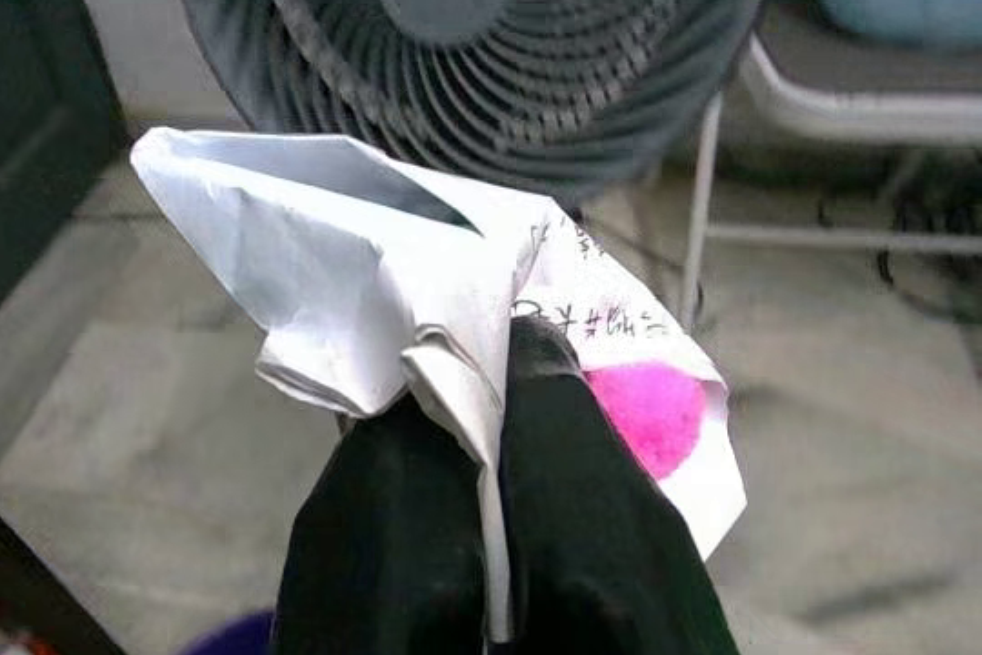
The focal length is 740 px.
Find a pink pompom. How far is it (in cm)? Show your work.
Location: (651, 404)
Edge pixels: (630, 364), (690, 452)
Apparent size = √((690 - 630)² + (452 - 364)²) = 107 px
Real size ≈ 1.5 cm
Distance from the camera = focal length × real size / apparent size = 740 × 1.5 / 107 = 10.4 cm
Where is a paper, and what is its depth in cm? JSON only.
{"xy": [382, 270], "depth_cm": 7.2}
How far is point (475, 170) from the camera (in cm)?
35.5
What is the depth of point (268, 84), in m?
0.363
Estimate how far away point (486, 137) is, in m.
0.349
